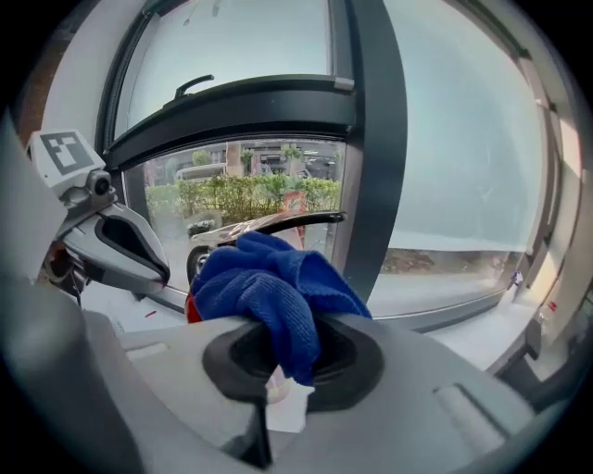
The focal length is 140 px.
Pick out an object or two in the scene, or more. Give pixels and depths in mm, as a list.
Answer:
- cloth [270, 281]: 83 mm

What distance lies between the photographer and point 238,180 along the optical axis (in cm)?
35.5

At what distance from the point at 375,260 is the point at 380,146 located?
19.4 cm

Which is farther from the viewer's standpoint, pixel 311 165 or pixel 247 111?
pixel 311 165

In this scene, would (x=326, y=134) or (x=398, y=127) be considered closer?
(x=398, y=127)

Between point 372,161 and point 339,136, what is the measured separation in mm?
140

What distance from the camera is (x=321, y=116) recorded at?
0.197 metres

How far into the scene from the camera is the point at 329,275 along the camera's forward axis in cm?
9.1

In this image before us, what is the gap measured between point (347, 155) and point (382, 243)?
0.615 feet

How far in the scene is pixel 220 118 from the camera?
0.671ft

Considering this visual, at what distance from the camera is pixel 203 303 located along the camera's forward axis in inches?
3.47

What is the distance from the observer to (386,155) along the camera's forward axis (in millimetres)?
173

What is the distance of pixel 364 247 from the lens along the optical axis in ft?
0.758

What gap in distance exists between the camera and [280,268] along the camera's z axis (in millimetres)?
94

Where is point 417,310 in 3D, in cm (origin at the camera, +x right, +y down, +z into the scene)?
(53.4, 32.7, 46.7)

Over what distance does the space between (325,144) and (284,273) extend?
32.2cm

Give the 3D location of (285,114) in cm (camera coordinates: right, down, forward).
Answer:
(-2.1, -21.9, 19.9)

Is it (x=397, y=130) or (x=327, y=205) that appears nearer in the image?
(x=397, y=130)
